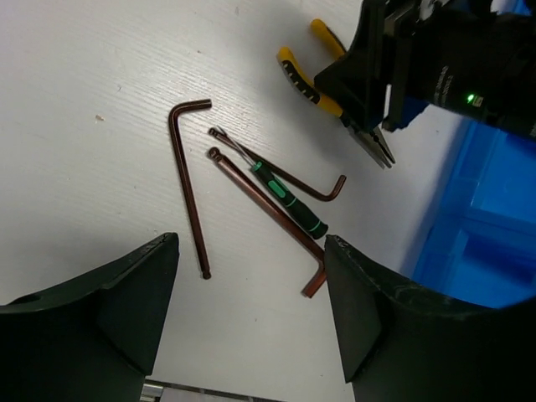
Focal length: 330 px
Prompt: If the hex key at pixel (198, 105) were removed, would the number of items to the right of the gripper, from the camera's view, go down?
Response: no

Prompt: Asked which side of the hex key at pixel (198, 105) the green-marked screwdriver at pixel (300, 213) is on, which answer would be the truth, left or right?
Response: right

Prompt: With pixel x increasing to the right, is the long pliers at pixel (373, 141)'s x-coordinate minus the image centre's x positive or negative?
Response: positive

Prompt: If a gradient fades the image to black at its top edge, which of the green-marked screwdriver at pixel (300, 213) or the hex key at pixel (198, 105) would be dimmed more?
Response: the hex key

